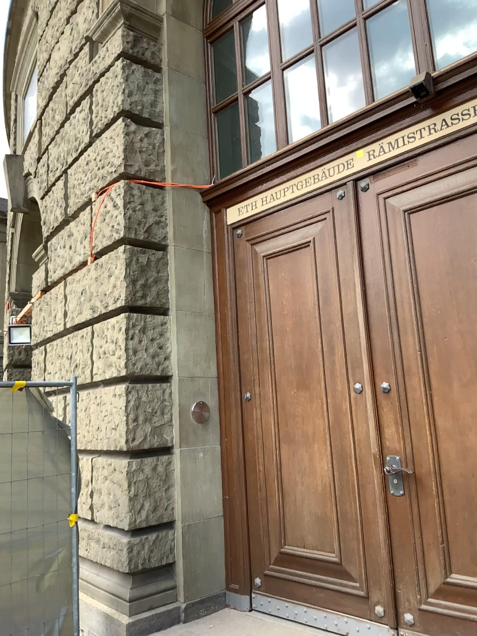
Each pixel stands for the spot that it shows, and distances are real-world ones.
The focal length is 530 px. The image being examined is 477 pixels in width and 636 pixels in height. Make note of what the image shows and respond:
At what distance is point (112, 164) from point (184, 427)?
2154mm

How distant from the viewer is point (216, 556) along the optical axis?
384cm

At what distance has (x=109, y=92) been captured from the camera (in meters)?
4.41

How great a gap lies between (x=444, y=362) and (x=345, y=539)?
1.25 m

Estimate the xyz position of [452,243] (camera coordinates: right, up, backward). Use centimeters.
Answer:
(117, 40, -293)

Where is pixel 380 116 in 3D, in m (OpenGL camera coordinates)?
(0.86, 1.22, -3.25)

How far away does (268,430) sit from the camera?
376cm

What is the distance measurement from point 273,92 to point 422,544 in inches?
128

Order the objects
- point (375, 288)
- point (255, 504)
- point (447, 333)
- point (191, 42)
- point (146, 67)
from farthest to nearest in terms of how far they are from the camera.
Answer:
point (191, 42) → point (146, 67) → point (255, 504) → point (375, 288) → point (447, 333)

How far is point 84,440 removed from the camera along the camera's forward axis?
4016 mm

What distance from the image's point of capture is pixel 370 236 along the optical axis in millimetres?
3316

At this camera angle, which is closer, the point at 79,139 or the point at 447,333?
the point at 447,333

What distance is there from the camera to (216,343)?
13.7 ft

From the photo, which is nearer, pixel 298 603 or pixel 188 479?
pixel 298 603

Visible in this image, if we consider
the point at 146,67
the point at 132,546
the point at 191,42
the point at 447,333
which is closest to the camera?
the point at 447,333

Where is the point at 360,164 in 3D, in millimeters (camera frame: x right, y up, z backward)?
(771, 971, -3391)

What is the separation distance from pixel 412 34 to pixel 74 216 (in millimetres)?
3038

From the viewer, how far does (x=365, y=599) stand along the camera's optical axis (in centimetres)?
312

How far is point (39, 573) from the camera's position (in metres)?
3.48

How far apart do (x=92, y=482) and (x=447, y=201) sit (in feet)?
10.1

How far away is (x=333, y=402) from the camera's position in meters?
3.39

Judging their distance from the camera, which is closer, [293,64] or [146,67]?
[293,64]

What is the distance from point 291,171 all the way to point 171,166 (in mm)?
1010
